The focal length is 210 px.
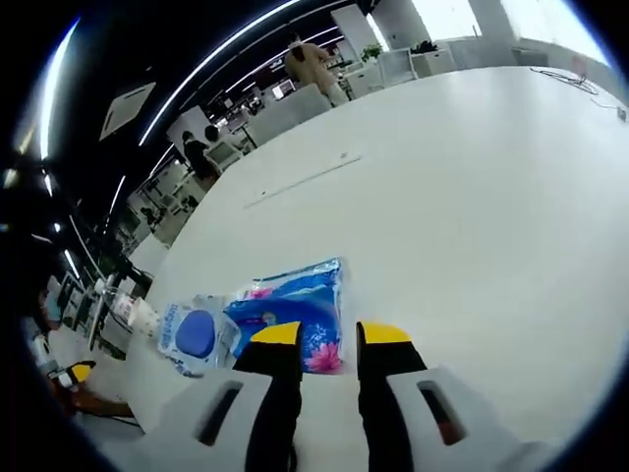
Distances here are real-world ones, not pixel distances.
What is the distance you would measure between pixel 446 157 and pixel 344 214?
0.185m

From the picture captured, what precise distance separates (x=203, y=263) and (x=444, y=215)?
0.472 m

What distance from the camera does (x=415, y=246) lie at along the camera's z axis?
200mm

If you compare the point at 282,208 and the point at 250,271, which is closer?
the point at 250,271

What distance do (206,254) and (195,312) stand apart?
20.2 centimetres

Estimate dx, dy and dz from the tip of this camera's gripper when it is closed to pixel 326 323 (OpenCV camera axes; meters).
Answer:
(-0.008, 0.022, 0.034)

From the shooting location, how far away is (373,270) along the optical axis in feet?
0.675

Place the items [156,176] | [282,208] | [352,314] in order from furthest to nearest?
[156,176] → [282,208] → [352,314]

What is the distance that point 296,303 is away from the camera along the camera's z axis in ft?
0.592

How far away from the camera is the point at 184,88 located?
9.967 ft

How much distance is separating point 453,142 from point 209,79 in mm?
5569

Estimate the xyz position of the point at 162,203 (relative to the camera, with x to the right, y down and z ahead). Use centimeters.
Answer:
(-373.2, -64.0, 373.7)

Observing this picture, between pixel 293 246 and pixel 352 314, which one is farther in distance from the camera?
pixel 293 246

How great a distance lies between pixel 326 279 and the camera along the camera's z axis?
194mm

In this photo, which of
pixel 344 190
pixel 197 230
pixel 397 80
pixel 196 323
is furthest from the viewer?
pixel 397 80

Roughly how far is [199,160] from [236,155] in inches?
39.71

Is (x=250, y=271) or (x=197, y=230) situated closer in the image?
(x=250, y=271)

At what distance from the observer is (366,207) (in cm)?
27.8

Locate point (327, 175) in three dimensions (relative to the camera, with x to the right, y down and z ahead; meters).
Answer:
(0.009, -0.107, 0.394)

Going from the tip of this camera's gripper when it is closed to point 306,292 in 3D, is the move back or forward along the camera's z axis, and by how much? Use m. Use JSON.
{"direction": "forward", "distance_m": 0.059}

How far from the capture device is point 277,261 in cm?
29.1

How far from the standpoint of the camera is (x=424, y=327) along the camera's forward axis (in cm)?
14.2

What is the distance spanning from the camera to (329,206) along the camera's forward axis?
1.047 feet

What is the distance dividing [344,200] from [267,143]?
875 mm

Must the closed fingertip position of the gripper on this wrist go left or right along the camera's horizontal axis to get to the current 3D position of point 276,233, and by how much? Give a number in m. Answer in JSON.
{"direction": "left", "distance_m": 0.089}

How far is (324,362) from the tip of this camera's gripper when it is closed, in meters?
0.053

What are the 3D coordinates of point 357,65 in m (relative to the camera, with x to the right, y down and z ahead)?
(0.683, -3.326, 3.165)
